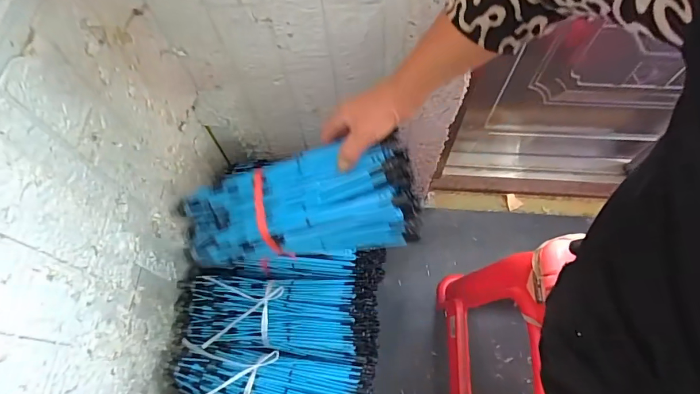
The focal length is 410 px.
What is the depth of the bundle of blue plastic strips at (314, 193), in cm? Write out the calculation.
Edge pixels: (181, 214), (413, 189)
Actual span: about 29.0 cm
Span in the image = sqrt((413 - 181)^2 + (214 - 189)^2) = 233 px
Depth = focal length * actual span / span in the image = 410 * 29.0 / 233 = 51.0 cm
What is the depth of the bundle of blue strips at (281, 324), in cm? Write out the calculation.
Edge pixels: (188, 312), (376, 319)
Actual span: about 30.2 cm
Span in the image = sqrt((376 - 188)^2 + (319 - 312)^2) = 188 px
Depth = focal length * actual span / span in the image = 410 * 30.2 / 188 = 65.9 cm
